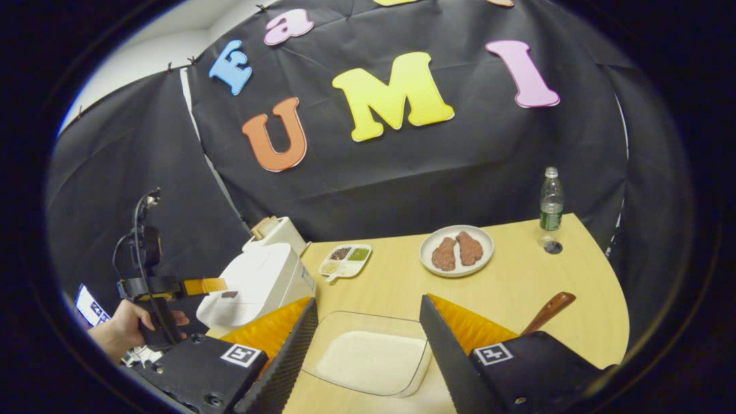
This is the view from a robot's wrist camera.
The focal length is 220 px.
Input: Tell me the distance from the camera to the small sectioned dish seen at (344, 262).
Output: ~64.3 centimeters
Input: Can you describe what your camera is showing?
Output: Two gripper jaws reach over a light wooden table with a clear container, a plate of brown meat-like pieces, a small sectioned dish, a bottle and a white appliance, in front of a black backdrop with colourful letters, while a hand holds another device at the left.
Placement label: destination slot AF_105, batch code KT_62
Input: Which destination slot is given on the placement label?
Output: The destination slot is AF_105.
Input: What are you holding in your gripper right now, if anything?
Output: Nothing that can be seen.
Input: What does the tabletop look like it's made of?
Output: It looks like light-coloured wood or a wood-effect board.
